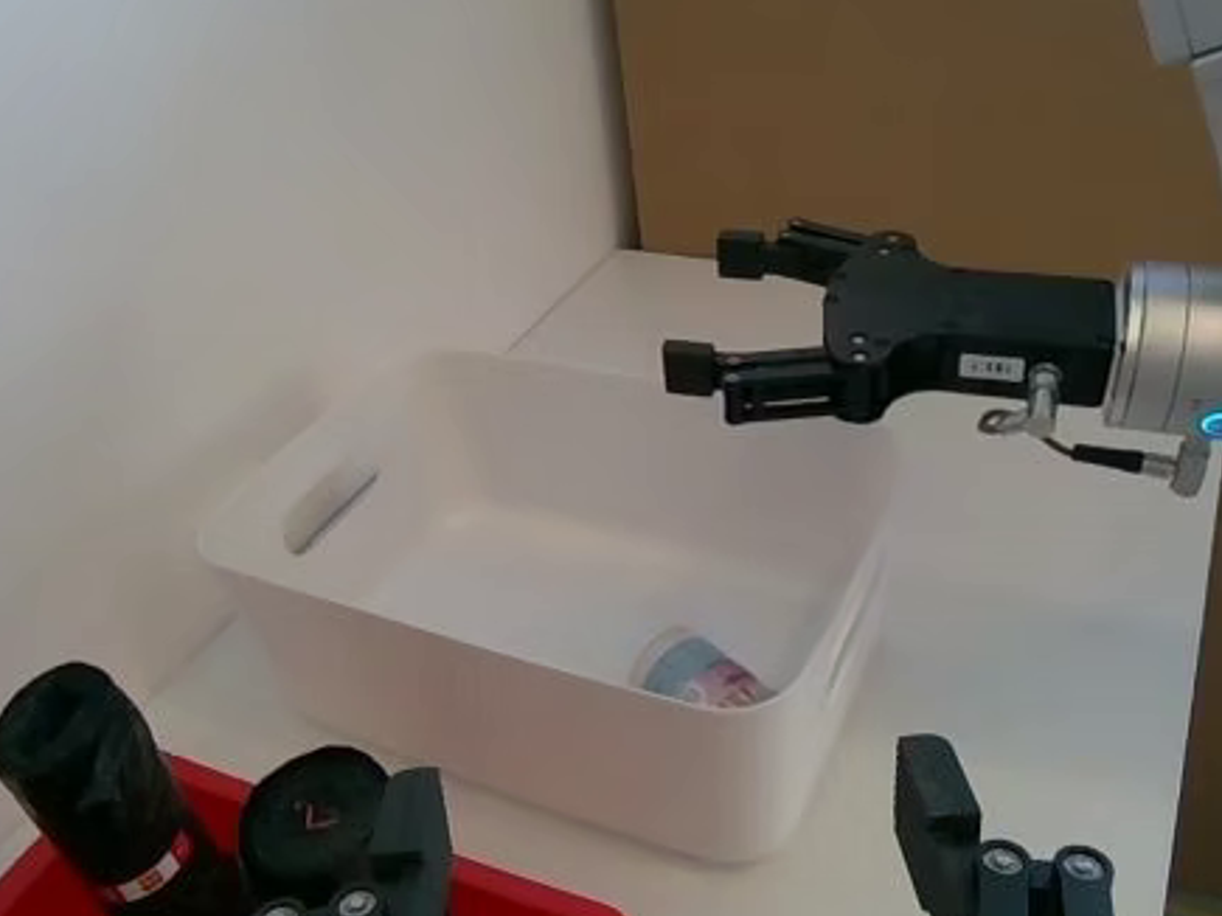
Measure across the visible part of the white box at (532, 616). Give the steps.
Real size ~ 21.8 cm
Edges: (496, 786), (585, 372)
Size in pixels = sqrt((585 - 496)**2 + (786 - 372)**2) = 423 px
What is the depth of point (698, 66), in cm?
85.7
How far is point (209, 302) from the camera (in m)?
0.59
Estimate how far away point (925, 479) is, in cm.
67.0
